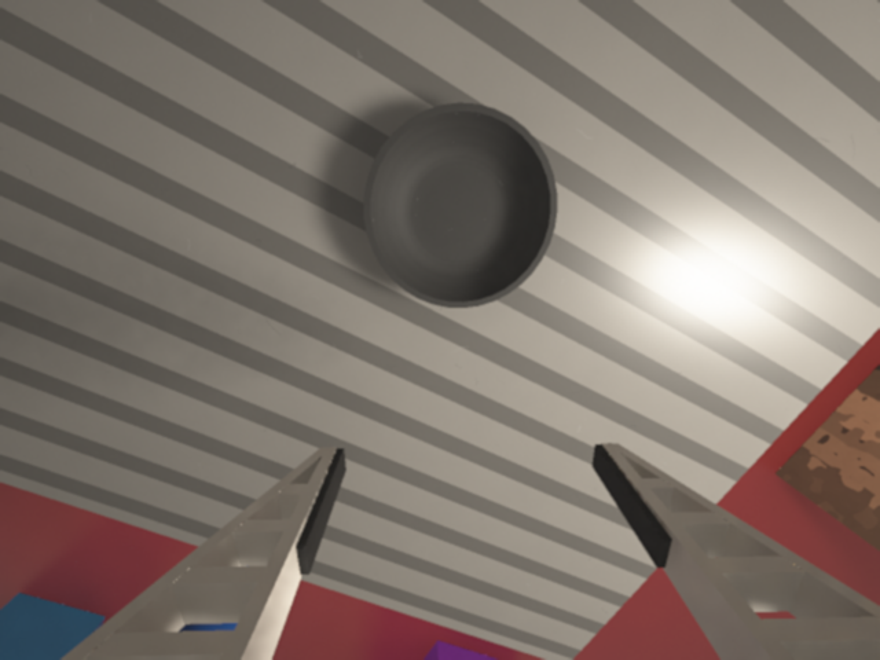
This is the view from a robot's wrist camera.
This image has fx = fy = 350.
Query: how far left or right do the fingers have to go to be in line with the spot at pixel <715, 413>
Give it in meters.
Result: right by 0.160
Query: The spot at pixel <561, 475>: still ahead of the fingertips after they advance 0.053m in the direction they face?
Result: yes
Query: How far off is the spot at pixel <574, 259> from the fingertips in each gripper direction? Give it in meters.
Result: right by 0.062, up by 0.050, forward by 0.093
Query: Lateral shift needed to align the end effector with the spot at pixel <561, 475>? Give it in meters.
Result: right by 0.070
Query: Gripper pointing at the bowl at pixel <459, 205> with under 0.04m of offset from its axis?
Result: no
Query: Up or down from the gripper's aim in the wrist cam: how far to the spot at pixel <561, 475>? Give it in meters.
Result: down by 0.085
